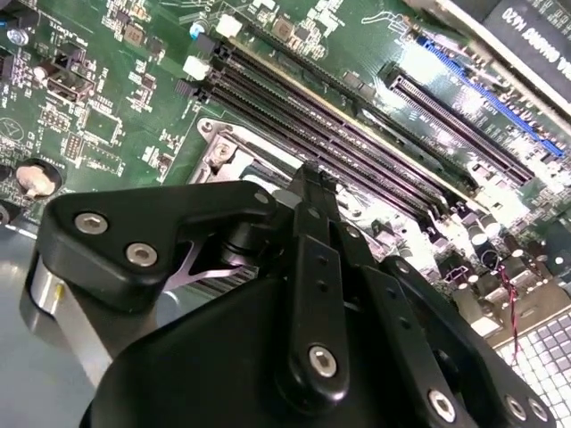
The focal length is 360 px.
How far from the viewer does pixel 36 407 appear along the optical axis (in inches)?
11.62

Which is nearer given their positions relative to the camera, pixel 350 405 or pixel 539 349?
pixel 350 405

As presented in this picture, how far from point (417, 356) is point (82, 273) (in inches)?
2.74

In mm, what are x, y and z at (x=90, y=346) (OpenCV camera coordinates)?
(-37, 25, 66)

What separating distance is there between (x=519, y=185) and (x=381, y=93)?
8.6 centimetres

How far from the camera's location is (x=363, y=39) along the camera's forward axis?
148 mm

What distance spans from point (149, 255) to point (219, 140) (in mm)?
110

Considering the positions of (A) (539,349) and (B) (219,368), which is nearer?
(B) (219,368)

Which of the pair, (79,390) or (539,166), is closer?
(539,166)

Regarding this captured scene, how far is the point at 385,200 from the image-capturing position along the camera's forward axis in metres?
0.19

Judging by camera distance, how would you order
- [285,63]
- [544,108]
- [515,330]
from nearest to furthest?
[544,108] → [285,63] → [515,330]

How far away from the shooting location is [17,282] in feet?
0.64

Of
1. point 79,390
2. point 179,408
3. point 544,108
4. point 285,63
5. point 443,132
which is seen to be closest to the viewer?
point 179,408

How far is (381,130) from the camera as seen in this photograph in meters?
0.15

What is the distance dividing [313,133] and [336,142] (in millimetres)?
13

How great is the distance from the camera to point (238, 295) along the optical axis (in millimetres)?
79

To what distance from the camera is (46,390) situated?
30.3cm

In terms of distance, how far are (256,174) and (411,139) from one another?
0.08 m

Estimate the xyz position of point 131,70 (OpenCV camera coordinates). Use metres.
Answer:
(-0.069, -0.064, 0.160)

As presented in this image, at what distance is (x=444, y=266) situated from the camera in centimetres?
21.8

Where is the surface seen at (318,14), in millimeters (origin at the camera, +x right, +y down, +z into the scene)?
(14, -80, 143)

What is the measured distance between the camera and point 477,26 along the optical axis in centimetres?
8.2

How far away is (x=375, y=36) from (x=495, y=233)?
5.32 inches
